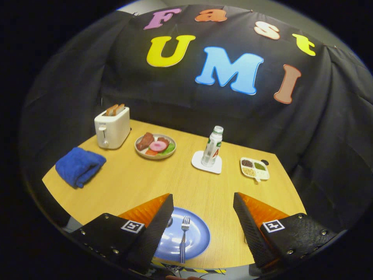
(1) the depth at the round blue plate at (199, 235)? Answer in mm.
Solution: 228 mm
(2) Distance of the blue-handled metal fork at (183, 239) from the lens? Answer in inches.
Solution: 8 in
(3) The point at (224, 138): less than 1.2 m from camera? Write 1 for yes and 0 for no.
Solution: 1
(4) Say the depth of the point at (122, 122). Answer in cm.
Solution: 50 cm
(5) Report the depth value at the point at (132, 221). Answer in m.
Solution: 0.07 m
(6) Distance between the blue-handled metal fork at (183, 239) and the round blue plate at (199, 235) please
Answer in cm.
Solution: 4 cm
